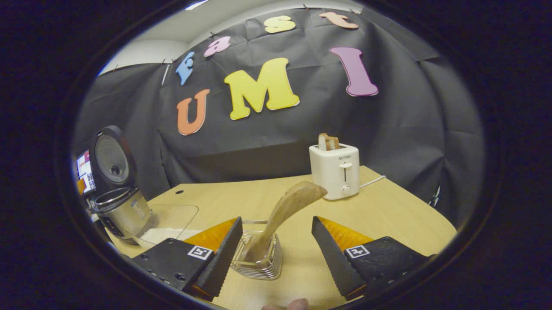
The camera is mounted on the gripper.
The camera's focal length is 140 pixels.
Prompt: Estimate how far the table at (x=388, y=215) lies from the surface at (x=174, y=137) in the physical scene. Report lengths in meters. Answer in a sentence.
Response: The real-world distance between the surface at (x=174, y=137) and the table at (x=388, y=215) is approximately 1.220 m.

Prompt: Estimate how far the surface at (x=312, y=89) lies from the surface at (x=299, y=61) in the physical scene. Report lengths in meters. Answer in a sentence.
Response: The real-world distance between the surface at (x=299, y=61) and the surface at (x=312, y=89) is approximately 0.182 m.

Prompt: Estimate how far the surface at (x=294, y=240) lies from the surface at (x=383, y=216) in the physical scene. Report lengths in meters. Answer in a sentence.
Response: The real-world distance between the surface at (x=383, y=216) and the surface at (x=294, y=240) is approximately 0.230 m.

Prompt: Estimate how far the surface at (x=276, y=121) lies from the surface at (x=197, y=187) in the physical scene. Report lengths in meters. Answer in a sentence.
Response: The real-world distance between the surface at (x=197, y=187) and the surface at (x=276, y=121) is approximately 0.578 m.

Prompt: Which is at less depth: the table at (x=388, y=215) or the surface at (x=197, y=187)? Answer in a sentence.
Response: Looking at the table at (x=388, y=215) and the surface at (x=197, y=187), the camera sits closer to the table at (x=388, y=215).

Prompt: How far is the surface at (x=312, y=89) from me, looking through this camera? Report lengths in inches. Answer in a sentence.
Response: The surface at (x=312, y=89) lies at roughly 19.7 in from the camera.

